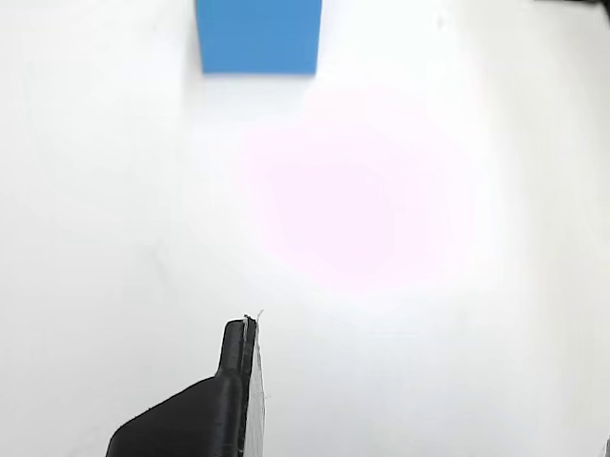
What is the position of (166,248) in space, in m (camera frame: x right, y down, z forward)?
(-0.071, 0.008, 0.293)

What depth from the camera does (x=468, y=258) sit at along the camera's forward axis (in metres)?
0.302

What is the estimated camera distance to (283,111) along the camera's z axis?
0.327 m

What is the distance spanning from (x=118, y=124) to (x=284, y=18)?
99 millimetres

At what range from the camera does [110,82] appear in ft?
1.074

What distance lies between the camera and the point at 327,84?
13.21 inches

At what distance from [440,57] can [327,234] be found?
4.97 inches

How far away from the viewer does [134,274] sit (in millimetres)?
287

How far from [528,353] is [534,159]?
0.105 m

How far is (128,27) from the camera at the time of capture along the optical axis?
1.128ft

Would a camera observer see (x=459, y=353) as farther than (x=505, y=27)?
No

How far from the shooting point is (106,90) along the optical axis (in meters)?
0.325

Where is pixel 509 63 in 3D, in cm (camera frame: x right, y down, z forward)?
(10.7, -9.7, 35.3)

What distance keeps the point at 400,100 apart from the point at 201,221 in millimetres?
120

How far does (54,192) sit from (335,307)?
0.148m

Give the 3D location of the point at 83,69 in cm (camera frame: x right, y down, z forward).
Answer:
(-13.2, -9.0, 33.0)

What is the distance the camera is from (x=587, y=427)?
0.890ft

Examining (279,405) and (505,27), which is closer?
(279,405)

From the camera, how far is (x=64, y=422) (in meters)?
0.256

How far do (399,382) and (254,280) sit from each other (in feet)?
0.256
